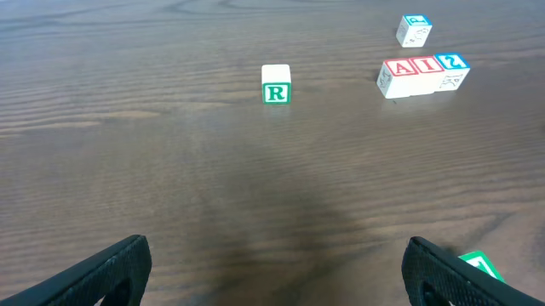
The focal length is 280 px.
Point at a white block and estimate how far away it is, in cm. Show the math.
Location: (398, 76)
Endpoints: (398, 59), (398, 97)
Size in pixels = 97 - 59 = 38 px
Actual size ~ 4.1 cm
Distance from the camera = focal length * actual size / size in pixels = 280 * 4.1 / 38 = 30.2 cm
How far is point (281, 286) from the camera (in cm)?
19.2
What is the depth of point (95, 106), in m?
0.305
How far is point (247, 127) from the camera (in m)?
0.284
